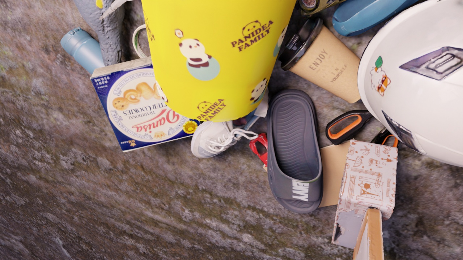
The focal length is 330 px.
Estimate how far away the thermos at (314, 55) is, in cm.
51.3
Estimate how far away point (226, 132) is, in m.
0.610
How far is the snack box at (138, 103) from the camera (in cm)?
68.3
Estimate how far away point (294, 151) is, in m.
0.585
